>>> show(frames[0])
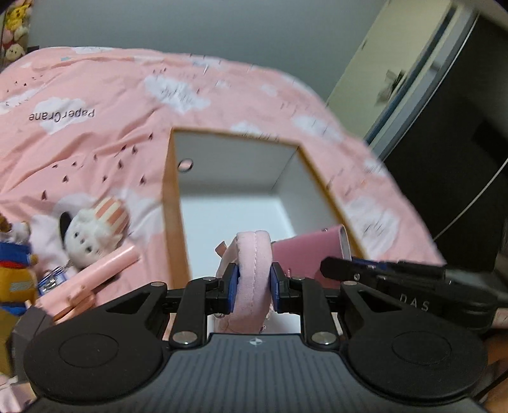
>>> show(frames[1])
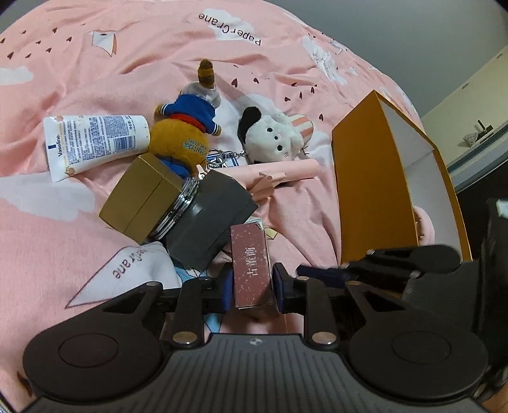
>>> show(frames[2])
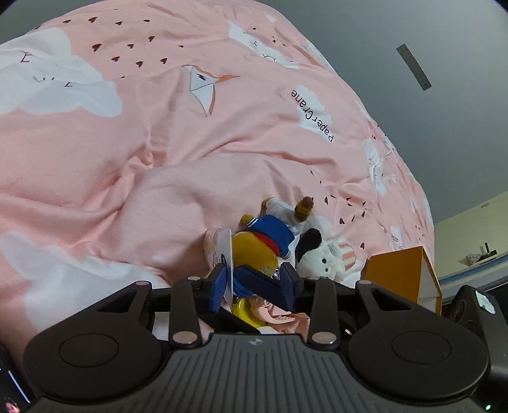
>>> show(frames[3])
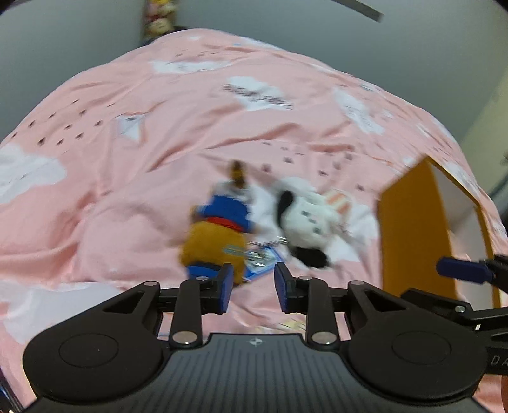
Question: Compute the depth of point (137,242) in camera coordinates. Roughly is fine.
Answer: 233 mm.

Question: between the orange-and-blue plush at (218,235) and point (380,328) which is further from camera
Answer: The orange-and-blue plush at (218,235).

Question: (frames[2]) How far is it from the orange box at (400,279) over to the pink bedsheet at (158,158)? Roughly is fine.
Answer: 418 mm.

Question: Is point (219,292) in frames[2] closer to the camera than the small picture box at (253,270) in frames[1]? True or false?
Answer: True.

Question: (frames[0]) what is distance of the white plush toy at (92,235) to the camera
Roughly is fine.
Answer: 255 mm.

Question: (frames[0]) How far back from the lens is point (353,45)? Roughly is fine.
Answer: 1870 mm.

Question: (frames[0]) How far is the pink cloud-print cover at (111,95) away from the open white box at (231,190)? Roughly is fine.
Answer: 426 mm.

